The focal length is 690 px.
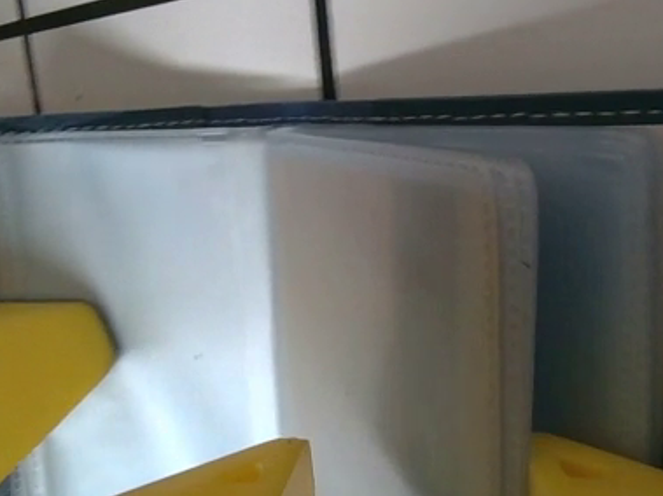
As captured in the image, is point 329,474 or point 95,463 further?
point 95,463

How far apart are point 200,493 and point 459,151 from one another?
49mm

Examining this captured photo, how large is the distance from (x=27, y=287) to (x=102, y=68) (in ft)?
0.172

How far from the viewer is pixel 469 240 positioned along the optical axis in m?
0.083

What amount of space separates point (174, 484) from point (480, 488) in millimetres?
37

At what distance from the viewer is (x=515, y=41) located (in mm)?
97

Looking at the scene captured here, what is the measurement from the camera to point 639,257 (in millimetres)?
82

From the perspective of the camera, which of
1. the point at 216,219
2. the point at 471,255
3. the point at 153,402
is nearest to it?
the point at 471,255

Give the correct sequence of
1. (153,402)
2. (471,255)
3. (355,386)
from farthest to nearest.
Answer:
(153,402)
(355,386)
(471,255)

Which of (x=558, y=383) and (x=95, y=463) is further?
(x=95, y=463)

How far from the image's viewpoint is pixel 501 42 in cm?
9.9

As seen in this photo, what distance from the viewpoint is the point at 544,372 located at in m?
0.091

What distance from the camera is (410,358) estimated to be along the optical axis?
94 millimetres

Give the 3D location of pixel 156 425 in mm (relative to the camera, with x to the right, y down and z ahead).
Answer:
(-36, 37, 149)

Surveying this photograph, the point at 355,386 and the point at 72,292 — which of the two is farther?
the point at 72,292

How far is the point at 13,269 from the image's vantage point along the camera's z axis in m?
0.152

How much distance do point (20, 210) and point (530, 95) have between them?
0.107 meters

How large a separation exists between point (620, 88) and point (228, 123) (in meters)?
0.074

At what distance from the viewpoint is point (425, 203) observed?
0.087m

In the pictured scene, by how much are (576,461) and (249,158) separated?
0.229 ft

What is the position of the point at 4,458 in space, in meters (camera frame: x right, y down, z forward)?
(-0.059, 0.038, 0.131)

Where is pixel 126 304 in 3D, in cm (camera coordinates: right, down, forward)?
(-4.1, 1.1, 14.5)

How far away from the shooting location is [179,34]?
14.4 cm
